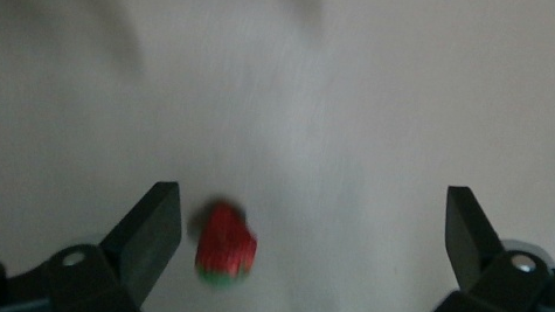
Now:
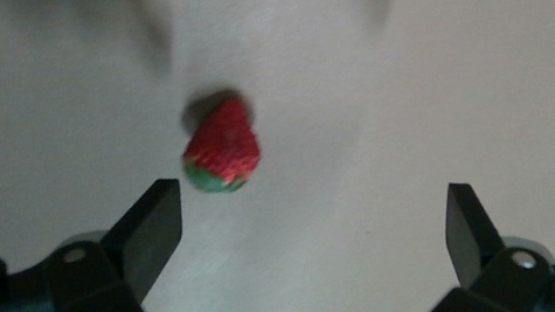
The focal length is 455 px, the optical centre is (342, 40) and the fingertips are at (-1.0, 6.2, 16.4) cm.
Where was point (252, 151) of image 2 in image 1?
[247, 242]
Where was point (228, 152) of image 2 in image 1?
[225, 250]
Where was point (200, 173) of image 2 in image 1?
[209, 274]
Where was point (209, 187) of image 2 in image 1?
[220, 282]
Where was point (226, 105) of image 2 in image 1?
[216, 212]
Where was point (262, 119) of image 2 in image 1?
[252, 211]
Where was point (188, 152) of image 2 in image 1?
[197, 260]
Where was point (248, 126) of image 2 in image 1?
[239, 222]
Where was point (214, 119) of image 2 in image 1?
[209, 228]
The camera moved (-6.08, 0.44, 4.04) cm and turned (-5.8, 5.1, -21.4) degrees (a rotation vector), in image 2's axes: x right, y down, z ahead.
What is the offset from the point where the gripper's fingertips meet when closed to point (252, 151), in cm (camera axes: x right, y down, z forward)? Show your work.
Same point in image 1: (247, 242)
Lens distortion: small
Corrected for the turn = (247, 242) rotated by (5.8, -5.1, 21.4) degrees = (150, 140)
Disparity in x = 150 − 252 = -102 px
Pixels from centre = 150 − 342 = -192 px
Depth = (focal length × move right − pixels from centre × move ahead) / disparity = (455 × (-6.08) − (-192) × 4.04) / (-102) = (-2766.4 − (-775.68)) / (-102) = -1990.72 / (-102) = 19.5 cm
Right of the camera = (x − centre x) × depth / focal length = (252 − 342) × 19.5 / 455 = -3.9 cm
Down from the camera = (y − centre y) × depth / focal length = (151 − 40) × 19.5 / 455 = 4.8 cm
Offset = (right, down, depth) − fingertips = (-3.9, 4.8, 19.5) − (-1.0, 6.2, 16.4) = (-2.9, -1.4, 3.1) cm
Between the fingers? no
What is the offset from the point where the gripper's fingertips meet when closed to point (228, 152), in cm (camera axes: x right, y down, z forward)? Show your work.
Same point in image 1: (225, 250)
Lens distortion: small
Corrected for the turn = (225, 250) rotated by (5.8, -5.1, 21.4) degrees = (126, 140)
Disparity in x = 126 − 228 = -102 px
Pixels from centre = 126 − 342 = -216 px
Depth = (focal length × move right − pixels from centre × move ahead) / disparity = (455 × (-6.08) − (-216) × 4.04) / (-102) = (-2766.4 − (-872.64)) / (-102) = -1893.76 / (-102) = 18.6 cm
Right of the camera = (x − centre x) × depth / focal length = (228 − 342) × 18.6 / 455 = -4.7 cm
Down from the camera = (y − centre y) × depth / focal length = (152 − 40) × 18.6 / 455 = 4.6 cm
Offset = (right, down, depth) − fingertips = (-4.7, 4.6, 18.6) − (-1.0, 6.2, 16.4) = (-3.7, -1.6, 2.2) cm
Between the fingers? no
